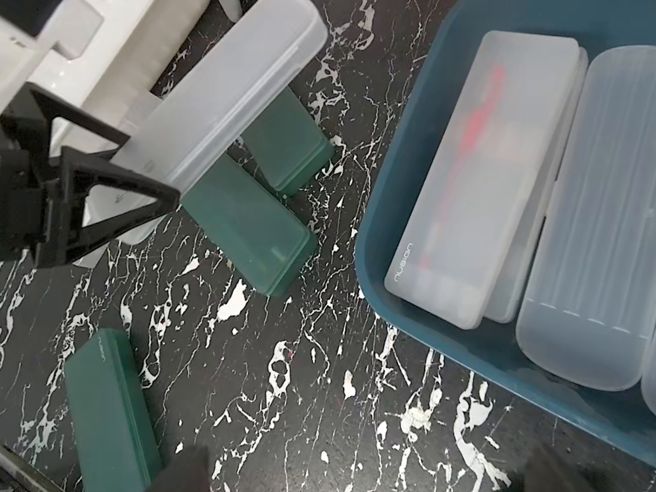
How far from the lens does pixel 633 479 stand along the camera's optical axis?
0.248m

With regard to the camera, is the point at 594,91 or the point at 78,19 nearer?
the point at 78,19

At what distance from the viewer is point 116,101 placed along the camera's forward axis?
21.57 inches

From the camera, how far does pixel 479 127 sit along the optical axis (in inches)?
11.52

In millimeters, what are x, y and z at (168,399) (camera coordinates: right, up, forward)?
(-153, -139, 443)

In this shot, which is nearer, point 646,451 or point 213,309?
point 646,451

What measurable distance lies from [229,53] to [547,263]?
270 mm

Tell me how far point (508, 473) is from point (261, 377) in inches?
8.48

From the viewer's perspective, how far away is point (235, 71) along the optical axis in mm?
312

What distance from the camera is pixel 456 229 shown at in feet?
0.938

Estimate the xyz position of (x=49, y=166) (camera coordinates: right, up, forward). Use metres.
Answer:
(-0.157, 0.043, 0.258)

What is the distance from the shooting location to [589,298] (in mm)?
256

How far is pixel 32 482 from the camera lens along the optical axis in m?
0.509

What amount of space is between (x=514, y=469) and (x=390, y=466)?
3.48 inches

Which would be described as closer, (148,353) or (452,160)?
(452,160)

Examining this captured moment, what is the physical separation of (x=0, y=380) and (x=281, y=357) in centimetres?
42.1

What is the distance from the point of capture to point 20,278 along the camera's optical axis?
626mm
